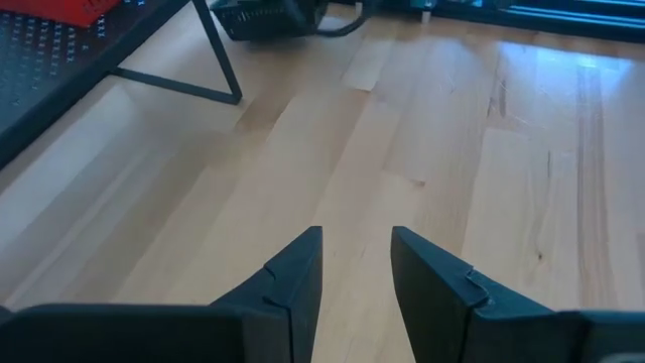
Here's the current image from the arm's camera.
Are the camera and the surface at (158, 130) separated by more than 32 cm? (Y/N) Y.
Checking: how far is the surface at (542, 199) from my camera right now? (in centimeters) 31.5 cm.
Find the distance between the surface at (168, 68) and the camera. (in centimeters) 47.8 cm.
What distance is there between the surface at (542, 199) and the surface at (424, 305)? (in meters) 0.304 m.
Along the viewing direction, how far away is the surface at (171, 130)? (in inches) 16.0 in.
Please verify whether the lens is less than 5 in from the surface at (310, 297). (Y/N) Y.
